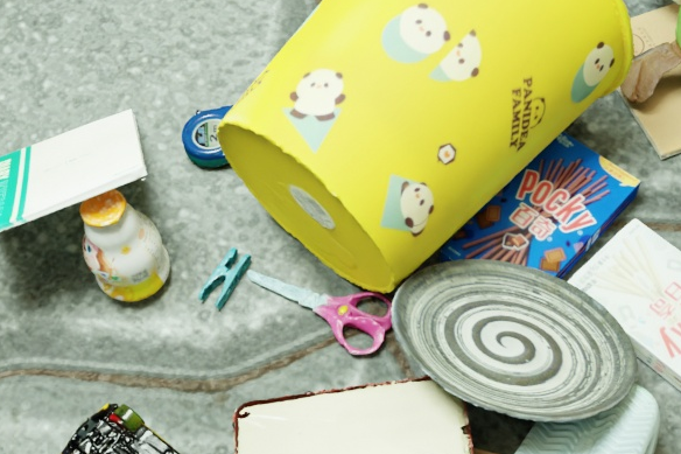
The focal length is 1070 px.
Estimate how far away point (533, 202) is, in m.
0.859
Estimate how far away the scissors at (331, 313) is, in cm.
86.8
